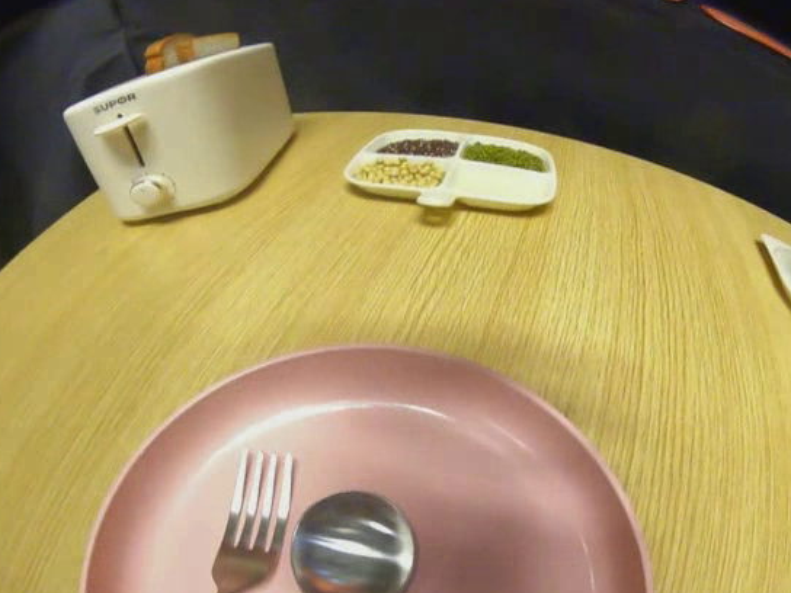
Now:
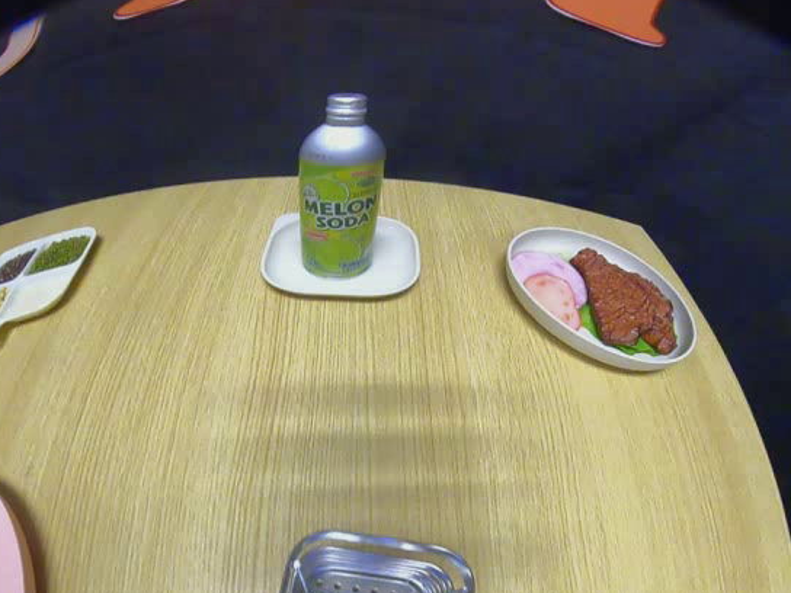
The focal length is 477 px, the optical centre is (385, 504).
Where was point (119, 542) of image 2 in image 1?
[718, 574]
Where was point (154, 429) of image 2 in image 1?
[747, 430]
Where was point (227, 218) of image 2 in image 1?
[695, 208]
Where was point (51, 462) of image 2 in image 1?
[610, 408]
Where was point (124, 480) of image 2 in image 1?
[722, 485]
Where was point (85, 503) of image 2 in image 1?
[670, 501]
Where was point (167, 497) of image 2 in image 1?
[772, 527]
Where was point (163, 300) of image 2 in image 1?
[690, 269]
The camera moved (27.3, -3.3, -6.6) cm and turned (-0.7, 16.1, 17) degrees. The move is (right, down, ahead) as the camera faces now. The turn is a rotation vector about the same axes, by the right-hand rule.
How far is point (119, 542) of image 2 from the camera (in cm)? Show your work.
In image 1: (718, 574)
Lens distortion: too large to triangulate
Depth ≈ 27.7 cm
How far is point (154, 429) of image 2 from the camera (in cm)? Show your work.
In image 1: (747, 430)
Lens distortion: too large to triangulate
Depth ≈ 30.7 cm
